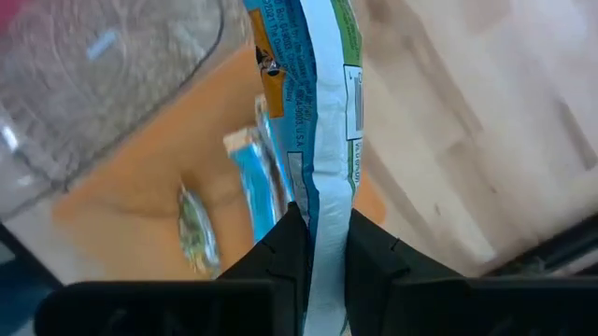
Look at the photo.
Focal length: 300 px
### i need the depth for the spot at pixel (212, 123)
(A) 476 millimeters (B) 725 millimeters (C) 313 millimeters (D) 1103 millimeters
C

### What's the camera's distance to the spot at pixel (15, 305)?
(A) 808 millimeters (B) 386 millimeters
B

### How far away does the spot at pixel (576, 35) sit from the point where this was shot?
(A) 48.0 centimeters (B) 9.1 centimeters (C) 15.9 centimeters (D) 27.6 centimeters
D

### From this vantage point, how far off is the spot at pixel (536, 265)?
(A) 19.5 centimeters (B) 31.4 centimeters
B

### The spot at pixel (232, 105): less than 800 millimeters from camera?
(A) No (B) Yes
B

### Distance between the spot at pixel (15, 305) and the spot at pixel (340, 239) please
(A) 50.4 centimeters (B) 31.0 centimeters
A

